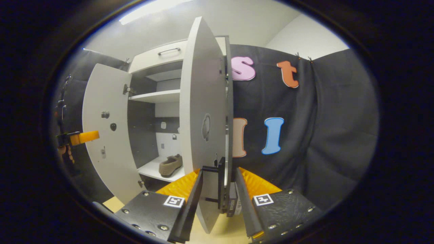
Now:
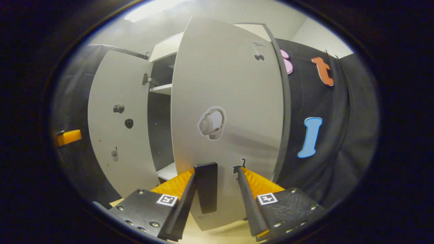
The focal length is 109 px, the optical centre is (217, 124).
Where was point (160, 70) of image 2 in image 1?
[137, 81]
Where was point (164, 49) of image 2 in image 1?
[143, 62]
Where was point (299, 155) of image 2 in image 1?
[263, 152]
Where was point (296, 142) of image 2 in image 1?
[258, 140]
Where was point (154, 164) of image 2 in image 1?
[134, 162]
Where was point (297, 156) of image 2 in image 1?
[261, 153]
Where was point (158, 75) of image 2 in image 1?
[136, 85]
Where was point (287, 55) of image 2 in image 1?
[251, 62]
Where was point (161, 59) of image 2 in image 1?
[139, 71]
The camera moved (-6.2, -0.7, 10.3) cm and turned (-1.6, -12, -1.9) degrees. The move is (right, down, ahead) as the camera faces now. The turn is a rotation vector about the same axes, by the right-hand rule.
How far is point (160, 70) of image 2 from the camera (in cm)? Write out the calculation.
In image 1: (137, 81)
Lens distortion: too large to triangulate
Depth by eye ≈ 40.4 cm
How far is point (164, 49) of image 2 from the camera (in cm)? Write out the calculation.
In image 1: (143, 62)
Lens distortion: too large to triangulate
Depth by eye ≈ 31.7 cm
